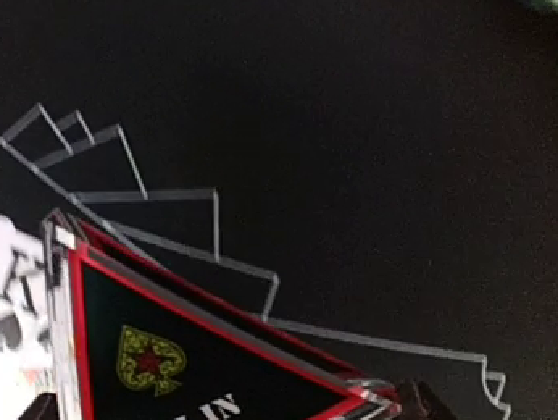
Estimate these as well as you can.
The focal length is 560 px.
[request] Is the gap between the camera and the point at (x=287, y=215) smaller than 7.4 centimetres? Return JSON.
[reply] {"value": false}
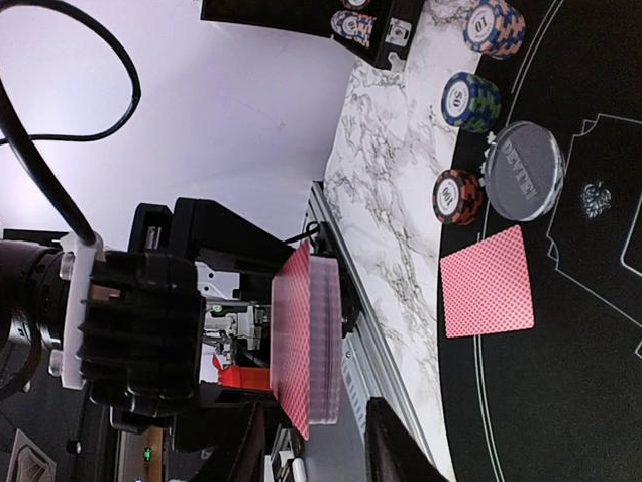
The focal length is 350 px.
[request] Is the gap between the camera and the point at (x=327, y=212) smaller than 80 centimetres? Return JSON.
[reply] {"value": true}
